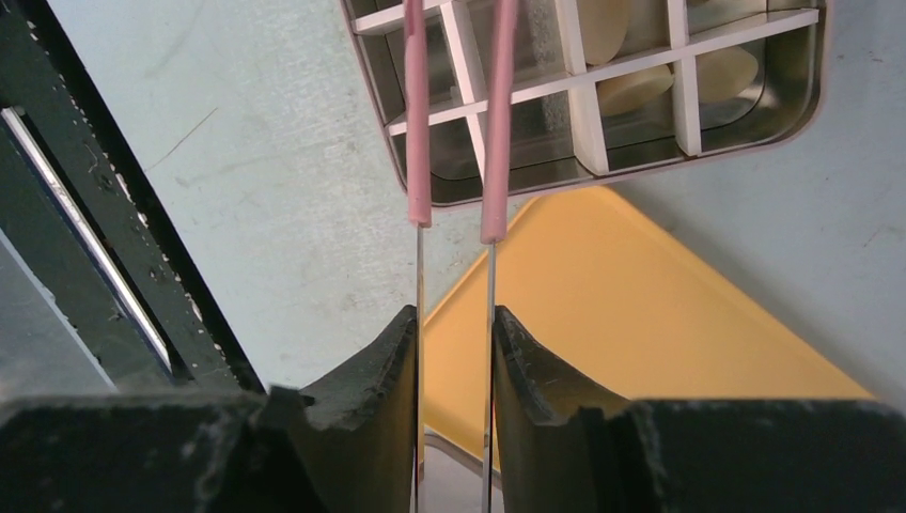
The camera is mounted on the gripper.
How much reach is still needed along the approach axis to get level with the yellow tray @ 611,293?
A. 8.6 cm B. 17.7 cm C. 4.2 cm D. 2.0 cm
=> A. 8.6 cm
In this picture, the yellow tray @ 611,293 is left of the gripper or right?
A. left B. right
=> B. right
